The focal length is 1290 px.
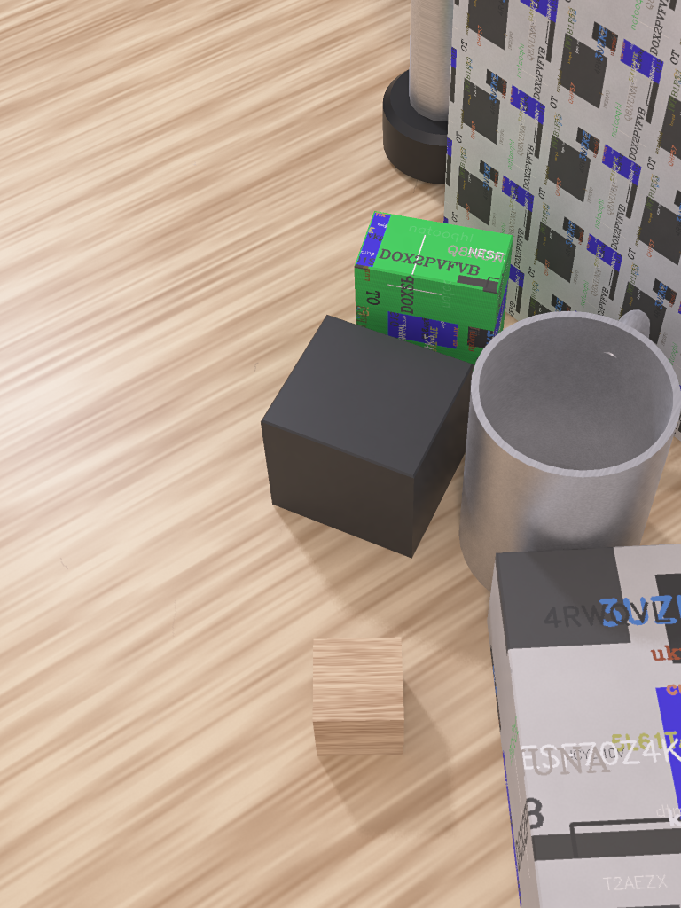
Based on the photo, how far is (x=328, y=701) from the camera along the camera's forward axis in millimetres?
497

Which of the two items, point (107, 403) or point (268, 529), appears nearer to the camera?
point (268, 529)

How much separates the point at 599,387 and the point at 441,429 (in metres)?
0.069

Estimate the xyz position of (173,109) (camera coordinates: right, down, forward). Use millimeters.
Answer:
(-96, -199, 746)

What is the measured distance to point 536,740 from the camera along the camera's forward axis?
0.460 m

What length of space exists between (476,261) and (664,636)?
6.98 inches

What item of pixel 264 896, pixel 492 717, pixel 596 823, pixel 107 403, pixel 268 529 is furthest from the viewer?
pixel 107 403

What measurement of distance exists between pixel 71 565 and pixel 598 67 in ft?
1.004

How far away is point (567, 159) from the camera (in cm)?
54.3

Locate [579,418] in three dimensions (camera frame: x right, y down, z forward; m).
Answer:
(0.104, -0.016, 0.561)

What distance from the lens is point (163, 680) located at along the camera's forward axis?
1.780ft

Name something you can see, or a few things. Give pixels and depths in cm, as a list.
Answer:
- mug (565, 420): 56.6 cm

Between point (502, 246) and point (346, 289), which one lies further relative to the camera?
point (346, 289)

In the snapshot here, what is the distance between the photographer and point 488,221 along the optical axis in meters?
0.614

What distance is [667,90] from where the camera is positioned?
0.477 metres

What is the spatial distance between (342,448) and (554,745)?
146 mm

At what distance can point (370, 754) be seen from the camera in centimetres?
52.0

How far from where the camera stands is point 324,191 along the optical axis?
704 mm
